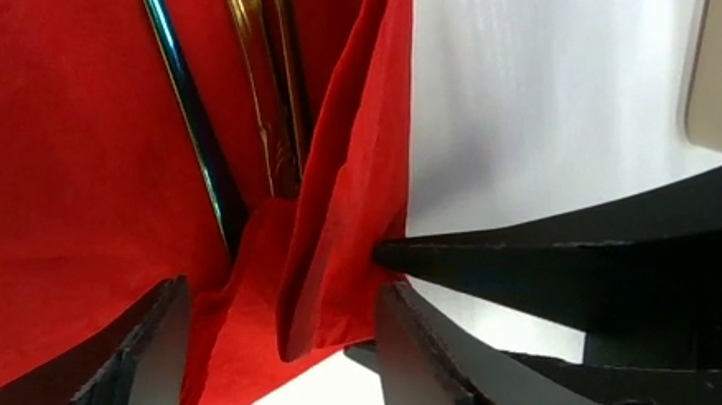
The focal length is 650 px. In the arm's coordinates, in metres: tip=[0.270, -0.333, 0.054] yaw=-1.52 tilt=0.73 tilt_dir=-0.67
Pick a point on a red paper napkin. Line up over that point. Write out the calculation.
Red paper napkin: at (20, 193)
Where the gripper would land: (279, 296)
Gap right in the picture ~ -0.048 m
Gap up in the picture ~ 0.021 m
Picture right, in the arm's axes = (cos(yaw), sin(yaw)) = (cos(-1.52), sin(-1.52)) = (0.051, -0.999)
Picture up, in the arm's axes = (-sin(yaw), cos(yaw)) = (0.999, 0.051)
Move = gap right * picture right + gap up * picture up = -0.048 * (0.051, -0.999) + 0.021 * (0.999, 0.051) = (0.019, 0.049) m
Goal = tip + move = (0.270, -0.333) + (0.019, 0.049) = (0.289, -0.284) m
Distance to move = sqrt(0.019**2 + 0.049**2) = 0.053 m
Lined up before the move (within 0.02 m)? 0.053 >= 0.02, so no
